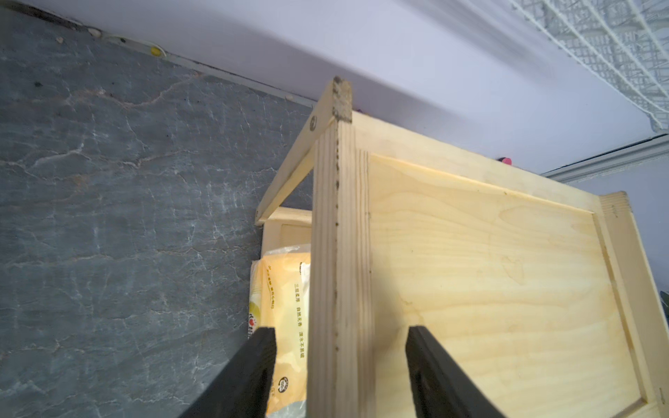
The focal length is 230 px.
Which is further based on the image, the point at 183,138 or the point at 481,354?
the point at 183,138

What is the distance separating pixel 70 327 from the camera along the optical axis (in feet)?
0.670

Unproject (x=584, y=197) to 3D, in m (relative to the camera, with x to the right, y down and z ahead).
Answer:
(0.230, -0.008, 0.218)

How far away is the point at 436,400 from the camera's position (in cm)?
6.1

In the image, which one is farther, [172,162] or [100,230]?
[172,162]

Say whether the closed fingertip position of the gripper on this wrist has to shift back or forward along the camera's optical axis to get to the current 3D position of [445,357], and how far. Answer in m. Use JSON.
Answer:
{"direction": "back", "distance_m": 0.024}

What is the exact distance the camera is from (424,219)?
0.119 m

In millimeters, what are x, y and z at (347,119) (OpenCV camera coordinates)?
(5, -37, 107)

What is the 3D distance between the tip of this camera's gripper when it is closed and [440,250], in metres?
0.064

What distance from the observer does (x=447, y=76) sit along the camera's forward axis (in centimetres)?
35.2

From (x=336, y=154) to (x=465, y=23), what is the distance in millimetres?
304

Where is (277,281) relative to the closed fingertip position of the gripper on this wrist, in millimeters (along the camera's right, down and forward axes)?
(-57, 17, 129)

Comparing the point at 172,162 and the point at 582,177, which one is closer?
the point at 172,162

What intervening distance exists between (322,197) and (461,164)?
3.83 inches

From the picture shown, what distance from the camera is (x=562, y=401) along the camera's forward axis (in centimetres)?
13.8

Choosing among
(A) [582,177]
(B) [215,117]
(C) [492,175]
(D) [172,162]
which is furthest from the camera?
(A) [582,177]

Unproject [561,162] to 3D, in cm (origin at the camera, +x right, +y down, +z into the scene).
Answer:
(59.5, -10.7, 62.2)

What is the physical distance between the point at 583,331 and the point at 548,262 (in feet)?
0.168

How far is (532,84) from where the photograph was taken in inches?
14.57

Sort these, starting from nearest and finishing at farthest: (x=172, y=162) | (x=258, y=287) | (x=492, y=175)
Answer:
(x=492, y=175) → (x=258, y=287) → (x=172, y=162)

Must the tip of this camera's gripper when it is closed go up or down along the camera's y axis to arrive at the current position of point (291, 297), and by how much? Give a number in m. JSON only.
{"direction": "down", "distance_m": 0.032}

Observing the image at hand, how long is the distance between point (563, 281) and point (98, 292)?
387 millimetres

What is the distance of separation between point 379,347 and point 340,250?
36 millimetres

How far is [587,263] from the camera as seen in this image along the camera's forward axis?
0.629ft

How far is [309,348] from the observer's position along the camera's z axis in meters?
0.085

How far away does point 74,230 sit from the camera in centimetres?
21.9

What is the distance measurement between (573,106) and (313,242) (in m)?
0.570
